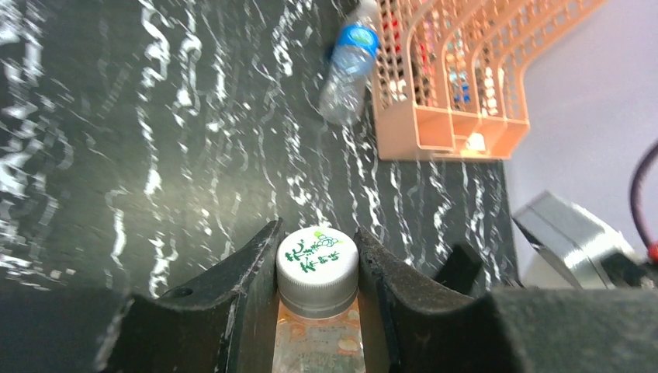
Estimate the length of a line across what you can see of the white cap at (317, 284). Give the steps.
True size ≈ 3.2 cm
Edge pixels: (317, 227), (317, 318)
Apparent size = 318 - 227 = 91 px
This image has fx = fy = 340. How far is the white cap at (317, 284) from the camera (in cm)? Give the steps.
Distance = focal length · true size / apparent size = 340 · 3.2 / 91 = 12.0 cm
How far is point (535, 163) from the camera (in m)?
0.73
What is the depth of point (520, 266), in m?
0.74
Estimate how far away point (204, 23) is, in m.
0.44
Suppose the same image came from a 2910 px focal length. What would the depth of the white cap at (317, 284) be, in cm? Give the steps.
Distance = focal length · true size / apparent size = 2910 · 3.2 / 91 = 102.3 cm
